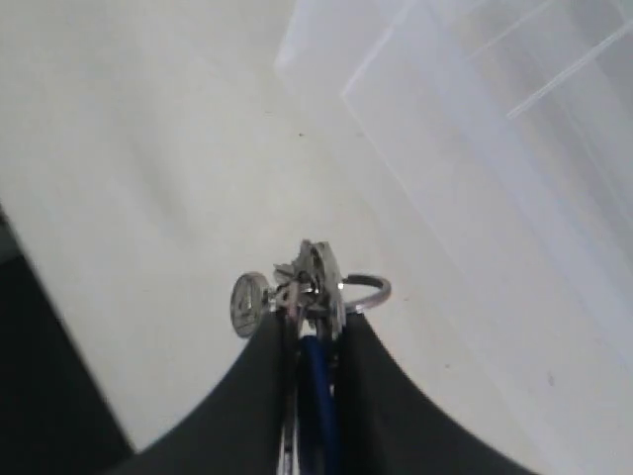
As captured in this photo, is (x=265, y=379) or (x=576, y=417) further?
(x=576, y=417)

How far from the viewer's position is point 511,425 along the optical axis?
0.238m

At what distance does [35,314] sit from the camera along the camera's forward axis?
190mm

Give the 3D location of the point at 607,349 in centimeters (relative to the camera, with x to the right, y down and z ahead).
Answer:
(15.4, 6.9, 25.9)

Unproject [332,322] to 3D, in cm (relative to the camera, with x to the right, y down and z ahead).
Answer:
(0.4, 2.3, 10.7)

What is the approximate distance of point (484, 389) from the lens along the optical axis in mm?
237

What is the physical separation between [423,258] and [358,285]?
0.040 metres

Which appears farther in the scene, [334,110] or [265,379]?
[334,110]

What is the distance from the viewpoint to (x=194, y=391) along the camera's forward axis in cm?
20.1

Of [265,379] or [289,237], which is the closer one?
[265,379]

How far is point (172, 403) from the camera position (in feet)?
0.651

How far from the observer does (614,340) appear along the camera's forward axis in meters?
0.261

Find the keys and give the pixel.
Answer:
(308, 282)

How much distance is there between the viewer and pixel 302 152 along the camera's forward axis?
0.229 meters

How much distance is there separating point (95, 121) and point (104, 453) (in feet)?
0.436

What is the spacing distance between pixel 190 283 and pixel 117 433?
63mm

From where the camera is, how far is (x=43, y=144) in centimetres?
20.0

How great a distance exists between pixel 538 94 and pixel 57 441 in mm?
279

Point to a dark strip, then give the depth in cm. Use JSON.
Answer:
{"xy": [40, 397], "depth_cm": 18.6}
